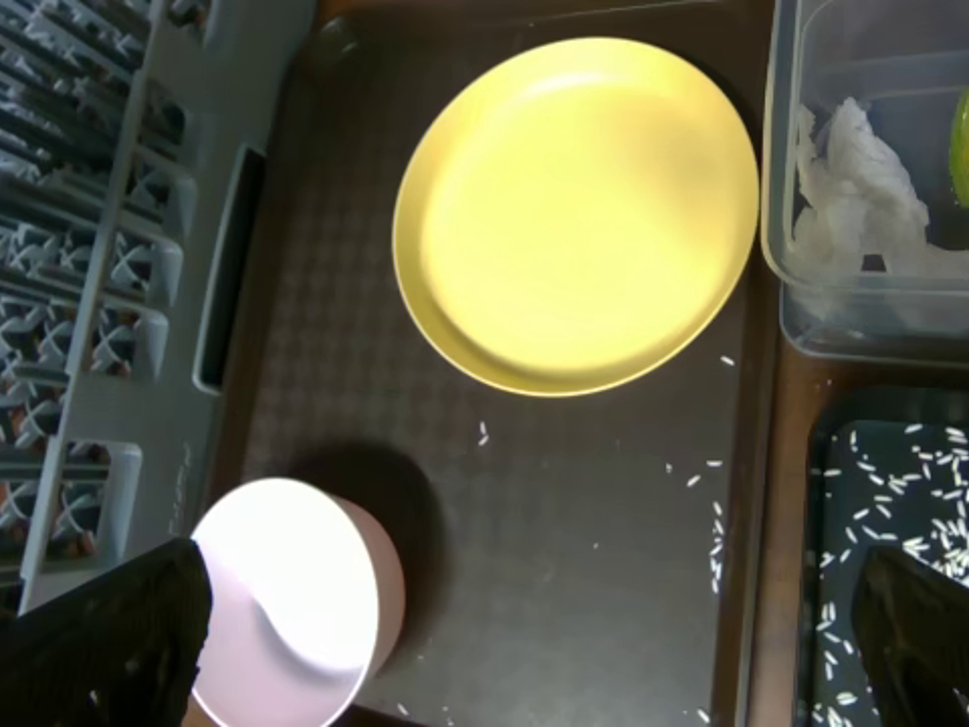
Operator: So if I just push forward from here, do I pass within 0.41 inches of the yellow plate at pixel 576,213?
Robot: No.
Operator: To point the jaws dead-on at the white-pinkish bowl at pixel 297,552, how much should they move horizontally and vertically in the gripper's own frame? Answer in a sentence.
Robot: It's 4.8 inches left and 6.6 inches down in the gripper's frame.
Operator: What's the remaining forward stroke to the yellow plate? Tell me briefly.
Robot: Estimated 10.5 inches.
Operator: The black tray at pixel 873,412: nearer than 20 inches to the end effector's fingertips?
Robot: Yes.
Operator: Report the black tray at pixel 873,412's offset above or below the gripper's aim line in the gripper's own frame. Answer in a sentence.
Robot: In the gripper's own frame, the vertical correction needed to align with the black tray at pixel 873,412 is 2.5 inches down.
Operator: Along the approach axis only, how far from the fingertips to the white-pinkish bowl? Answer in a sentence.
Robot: I'd say 8.0 inches.
